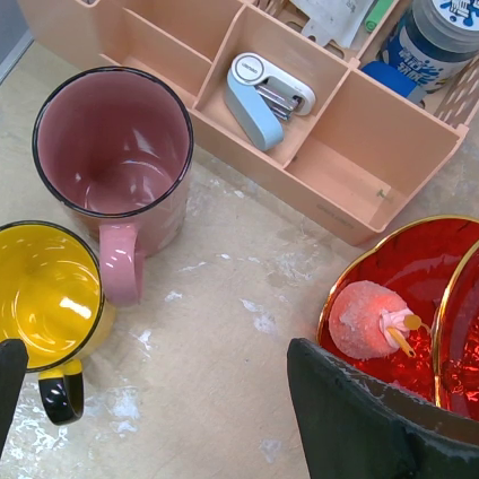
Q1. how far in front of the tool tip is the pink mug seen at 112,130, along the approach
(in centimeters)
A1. about 18.5 centimeters

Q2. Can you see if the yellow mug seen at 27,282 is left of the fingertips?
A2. yes

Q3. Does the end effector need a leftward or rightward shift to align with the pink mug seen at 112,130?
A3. left

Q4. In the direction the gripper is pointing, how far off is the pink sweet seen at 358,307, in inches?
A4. about 4.1 inches

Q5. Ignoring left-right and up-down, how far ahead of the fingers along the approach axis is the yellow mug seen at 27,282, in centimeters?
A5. about 13.5 centimeters

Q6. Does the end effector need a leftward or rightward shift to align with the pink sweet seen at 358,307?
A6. right

